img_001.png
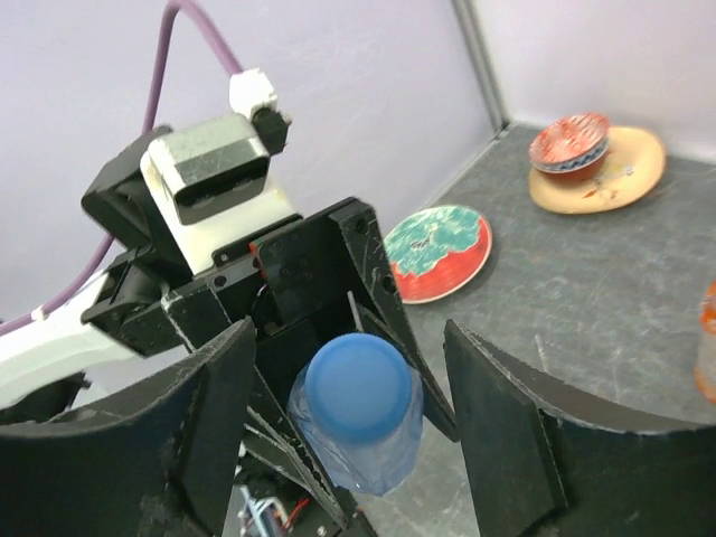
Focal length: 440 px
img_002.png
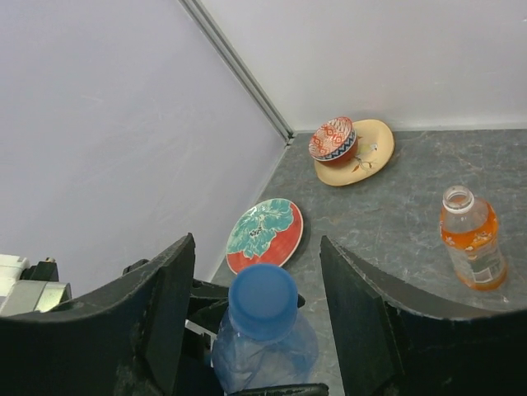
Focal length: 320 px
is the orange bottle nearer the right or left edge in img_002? right
